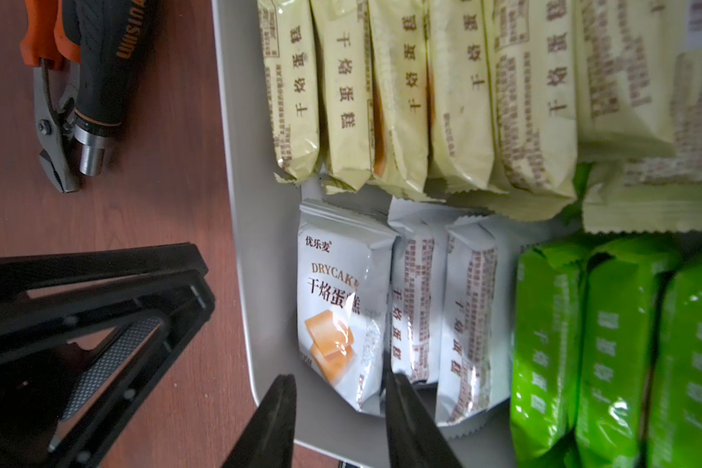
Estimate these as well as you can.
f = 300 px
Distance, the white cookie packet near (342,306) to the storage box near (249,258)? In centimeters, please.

4.3 cm

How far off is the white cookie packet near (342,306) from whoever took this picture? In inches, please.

4.8 in

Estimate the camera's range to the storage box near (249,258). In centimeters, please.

12.2 cm

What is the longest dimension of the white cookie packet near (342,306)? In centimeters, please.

7.4 cm

